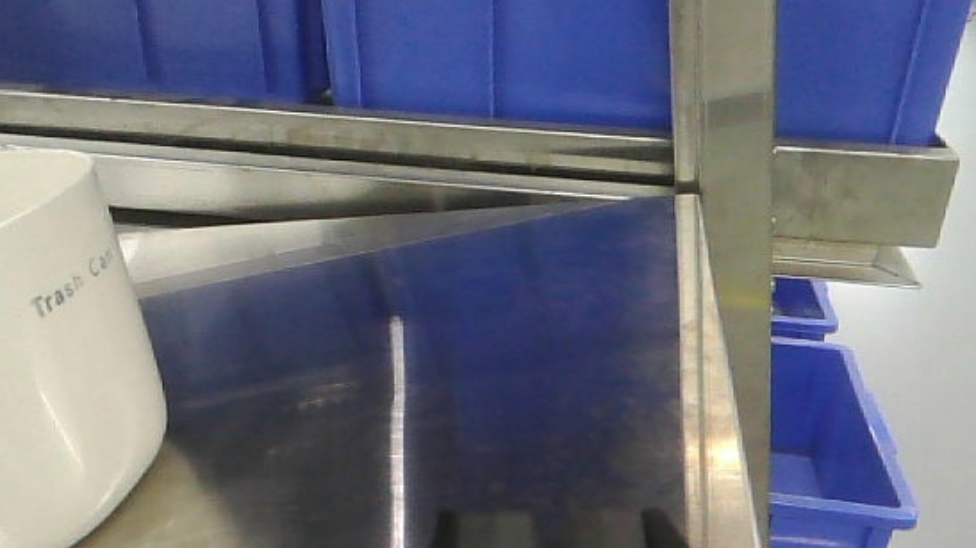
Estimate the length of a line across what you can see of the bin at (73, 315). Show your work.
Real size ≈ 14.6 cm
Edges: (73, 152), (73, 545)
Size in the image = 545 - 152 = 393 px
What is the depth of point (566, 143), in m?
0.60
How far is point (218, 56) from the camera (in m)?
0.62
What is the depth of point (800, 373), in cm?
127.4
